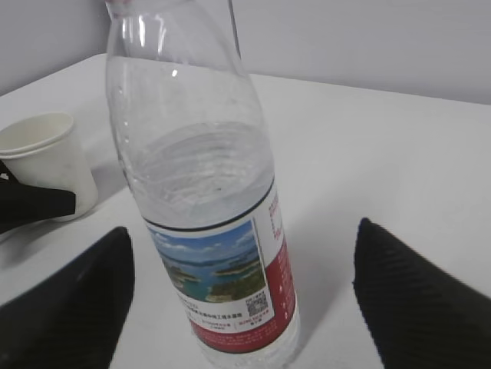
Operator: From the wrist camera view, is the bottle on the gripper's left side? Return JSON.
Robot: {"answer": true}
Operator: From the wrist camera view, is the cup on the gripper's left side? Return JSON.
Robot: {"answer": true}
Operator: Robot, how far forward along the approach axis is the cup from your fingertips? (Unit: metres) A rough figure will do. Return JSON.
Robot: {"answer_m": 0.21}
